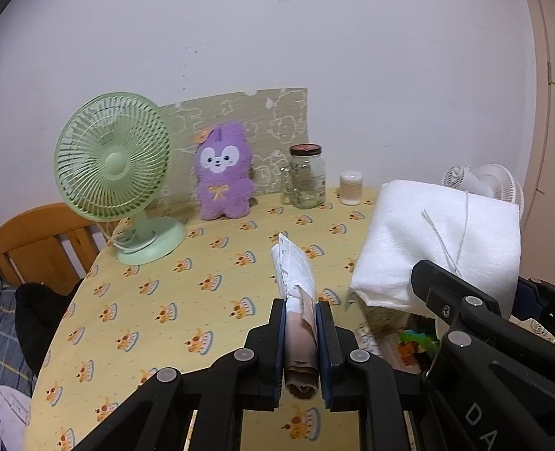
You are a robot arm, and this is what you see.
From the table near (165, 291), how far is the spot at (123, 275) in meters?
approx 0.128 metres

